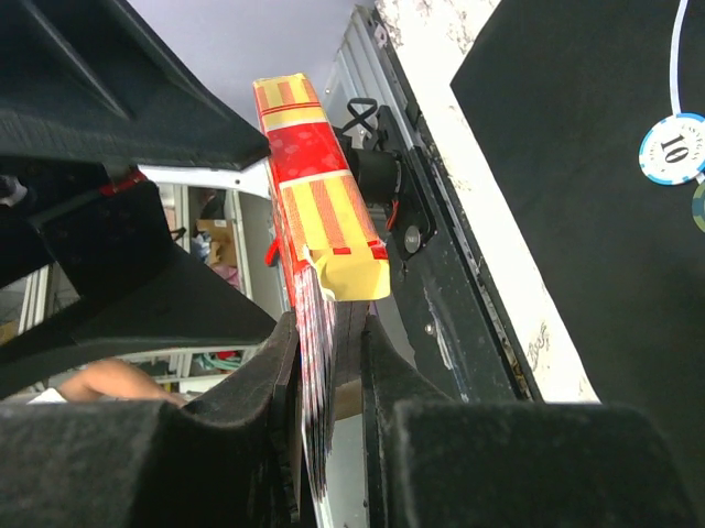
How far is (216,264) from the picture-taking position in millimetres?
2243

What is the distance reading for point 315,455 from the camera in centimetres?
10.7

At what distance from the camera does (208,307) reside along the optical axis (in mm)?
190

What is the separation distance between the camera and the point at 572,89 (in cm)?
30.8

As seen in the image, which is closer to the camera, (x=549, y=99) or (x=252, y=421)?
(x=252, y=421)

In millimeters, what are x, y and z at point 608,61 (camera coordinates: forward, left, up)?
(283, -167, 137)

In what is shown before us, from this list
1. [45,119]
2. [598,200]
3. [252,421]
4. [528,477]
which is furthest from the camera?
[598,200]

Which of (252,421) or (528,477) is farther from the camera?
(252,421)

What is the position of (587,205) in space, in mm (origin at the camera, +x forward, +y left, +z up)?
(298, -161, 43)

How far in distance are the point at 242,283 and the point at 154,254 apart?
79.31 inches

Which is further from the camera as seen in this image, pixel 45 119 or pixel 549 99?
pixel 549 99

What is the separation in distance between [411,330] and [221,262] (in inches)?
75.30

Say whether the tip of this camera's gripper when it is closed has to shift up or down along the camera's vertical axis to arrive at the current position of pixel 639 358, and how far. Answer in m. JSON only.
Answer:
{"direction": "down", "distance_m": 0.037}

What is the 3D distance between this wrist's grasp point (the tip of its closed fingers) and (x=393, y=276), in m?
0.386

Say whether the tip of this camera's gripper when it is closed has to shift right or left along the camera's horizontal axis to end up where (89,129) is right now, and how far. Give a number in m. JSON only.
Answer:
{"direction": "left", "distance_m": 0.062}

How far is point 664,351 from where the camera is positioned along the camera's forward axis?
0.830 ft

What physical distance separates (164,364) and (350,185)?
2369 mm

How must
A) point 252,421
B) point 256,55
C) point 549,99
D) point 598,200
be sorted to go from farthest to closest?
1. point 256,55
2. point 549,99
3. point 598,200
4. point 252,421

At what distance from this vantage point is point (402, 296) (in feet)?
1.684

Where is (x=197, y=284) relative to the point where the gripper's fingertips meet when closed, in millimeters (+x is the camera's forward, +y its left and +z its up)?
(50, 67, 12)

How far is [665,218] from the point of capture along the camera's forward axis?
25.2 centimetres

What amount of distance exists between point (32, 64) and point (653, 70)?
309mm

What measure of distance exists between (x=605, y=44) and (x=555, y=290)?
17.2cm

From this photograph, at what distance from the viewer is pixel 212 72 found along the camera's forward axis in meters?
0.663

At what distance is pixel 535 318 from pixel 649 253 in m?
0.100

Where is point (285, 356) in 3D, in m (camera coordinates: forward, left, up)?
(0.104, 0.017, -0.022)

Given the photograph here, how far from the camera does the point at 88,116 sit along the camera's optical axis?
0.110 m
